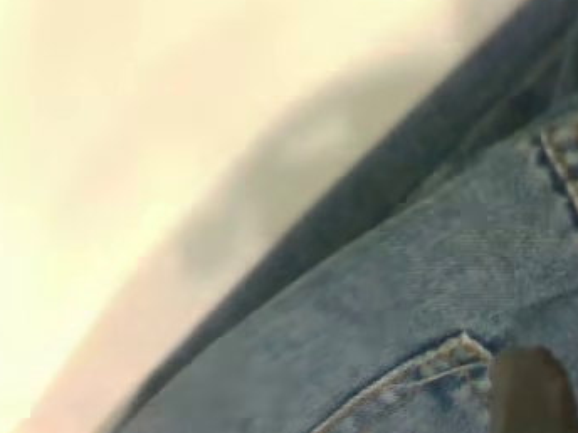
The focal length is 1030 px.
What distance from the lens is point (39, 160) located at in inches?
13.40

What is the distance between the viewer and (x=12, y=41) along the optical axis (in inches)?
13.15

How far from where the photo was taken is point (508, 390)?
0.374 feet

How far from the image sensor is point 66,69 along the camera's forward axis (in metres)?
0.33

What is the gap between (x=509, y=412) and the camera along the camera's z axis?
0.11 m

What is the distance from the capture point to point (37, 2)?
331 millimetres
